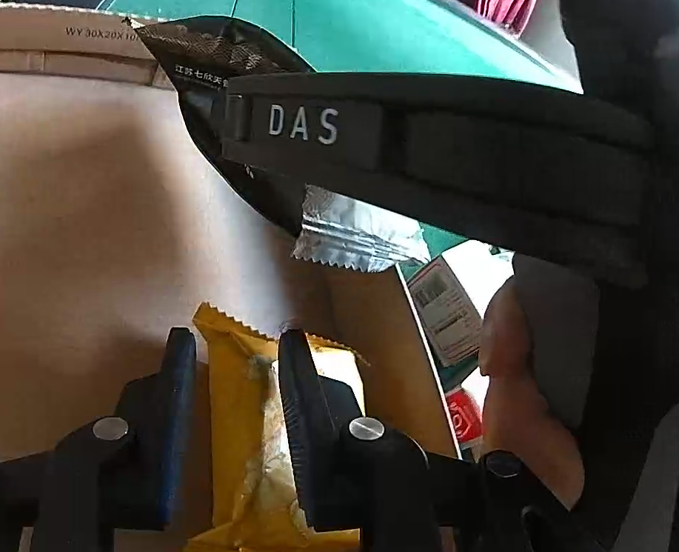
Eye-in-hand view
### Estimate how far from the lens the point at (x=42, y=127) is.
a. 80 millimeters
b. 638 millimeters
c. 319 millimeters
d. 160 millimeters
d

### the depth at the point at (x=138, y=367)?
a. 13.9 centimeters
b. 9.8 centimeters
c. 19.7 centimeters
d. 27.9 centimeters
a

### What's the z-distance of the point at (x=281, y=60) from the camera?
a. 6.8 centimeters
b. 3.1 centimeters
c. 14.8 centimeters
c

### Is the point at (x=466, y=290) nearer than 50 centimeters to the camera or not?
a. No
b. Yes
b

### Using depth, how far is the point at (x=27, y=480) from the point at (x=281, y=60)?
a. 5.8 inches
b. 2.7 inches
a

